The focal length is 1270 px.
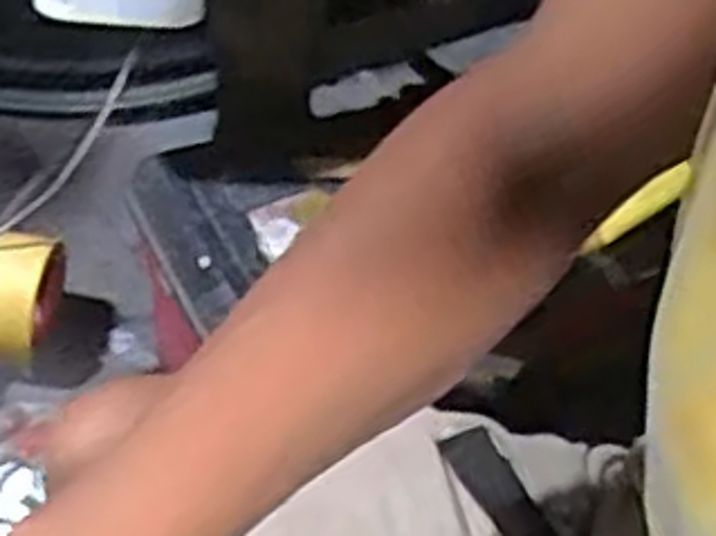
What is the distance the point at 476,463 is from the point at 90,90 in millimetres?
672

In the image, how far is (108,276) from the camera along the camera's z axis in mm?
997

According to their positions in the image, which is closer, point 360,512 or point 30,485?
point 360,512

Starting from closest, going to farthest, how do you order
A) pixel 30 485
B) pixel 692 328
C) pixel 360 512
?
pixel 692 328 < pixel 360 512 < pixel 30 485

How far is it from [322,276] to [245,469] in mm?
72

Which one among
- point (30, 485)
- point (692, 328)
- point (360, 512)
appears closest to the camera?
point (692, 328)

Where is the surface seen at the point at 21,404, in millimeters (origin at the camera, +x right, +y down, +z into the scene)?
(-246, 100, 916)

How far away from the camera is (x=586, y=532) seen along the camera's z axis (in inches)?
21.50

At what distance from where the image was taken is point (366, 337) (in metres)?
0.417

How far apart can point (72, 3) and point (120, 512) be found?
40.3cm

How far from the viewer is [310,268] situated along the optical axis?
0.432 metres

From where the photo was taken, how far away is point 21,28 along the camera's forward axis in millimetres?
1125

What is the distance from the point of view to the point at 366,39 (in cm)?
91.8

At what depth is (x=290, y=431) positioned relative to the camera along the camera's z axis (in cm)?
40.4

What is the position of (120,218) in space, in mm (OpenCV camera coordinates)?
(-194, -40, 1026)

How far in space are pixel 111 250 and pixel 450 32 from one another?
316mm

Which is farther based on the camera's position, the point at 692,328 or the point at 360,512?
the point at 360,512

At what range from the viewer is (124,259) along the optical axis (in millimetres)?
1009

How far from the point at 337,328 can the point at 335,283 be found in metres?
0.017

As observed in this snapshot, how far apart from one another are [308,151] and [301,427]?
0.467 meters

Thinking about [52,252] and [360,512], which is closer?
[360,512]

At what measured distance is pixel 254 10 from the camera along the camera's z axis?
2.711ft

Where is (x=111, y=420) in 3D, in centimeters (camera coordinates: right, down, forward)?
(-12.3, 7.6, 62.7)
